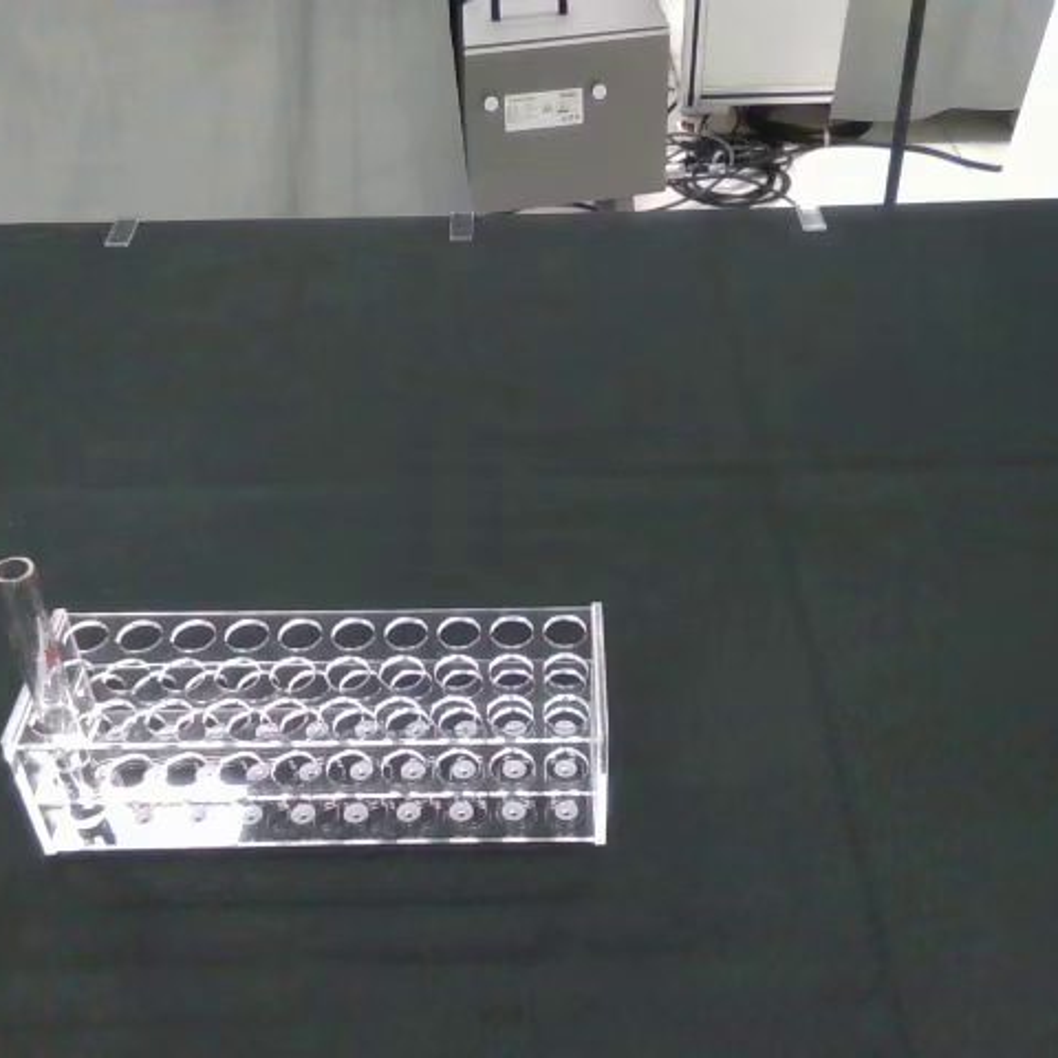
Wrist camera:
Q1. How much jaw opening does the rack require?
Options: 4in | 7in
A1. 4in

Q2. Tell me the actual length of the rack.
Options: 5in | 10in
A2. 10in

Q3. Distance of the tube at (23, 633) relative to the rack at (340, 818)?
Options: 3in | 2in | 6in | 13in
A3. 6in

